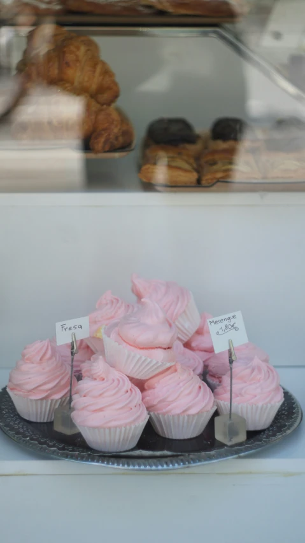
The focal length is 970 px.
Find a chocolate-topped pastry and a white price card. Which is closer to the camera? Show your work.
Chocolate-topped pastry: pixel (171, 131), depth ~ 136.2 cm
White price card: pixel (227, 330), depth ~ 104.6 cm
Compare the depths: 104.6 < 136.2
Closer to the camera: white price card
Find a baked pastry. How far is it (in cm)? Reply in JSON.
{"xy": [68, 64], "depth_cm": 124.3}
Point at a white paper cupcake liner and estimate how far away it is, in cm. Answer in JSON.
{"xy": [113, 437], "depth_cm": 97.8}
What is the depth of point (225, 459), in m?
0.969
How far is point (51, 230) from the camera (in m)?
1.245
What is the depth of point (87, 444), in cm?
100.3
